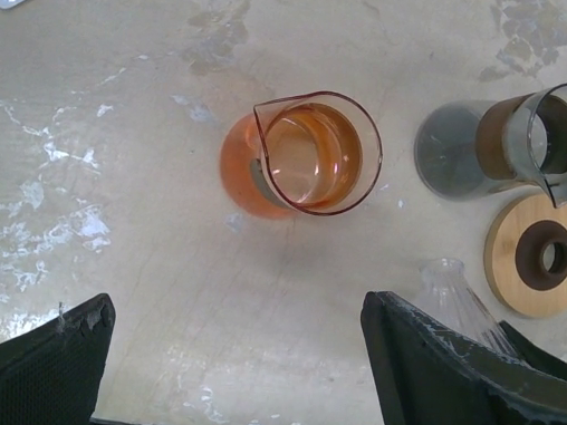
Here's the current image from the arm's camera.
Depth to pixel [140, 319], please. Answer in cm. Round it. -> Pixel [140, 319] sits about 38 cm away.
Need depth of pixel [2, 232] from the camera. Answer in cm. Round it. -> Around 35 cm.
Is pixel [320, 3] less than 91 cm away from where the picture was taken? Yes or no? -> Yes
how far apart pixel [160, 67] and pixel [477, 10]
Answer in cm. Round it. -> 29 cm
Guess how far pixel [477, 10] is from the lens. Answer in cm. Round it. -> The camera is 45 cm from pixel [477, 10].
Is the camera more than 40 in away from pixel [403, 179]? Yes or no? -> No
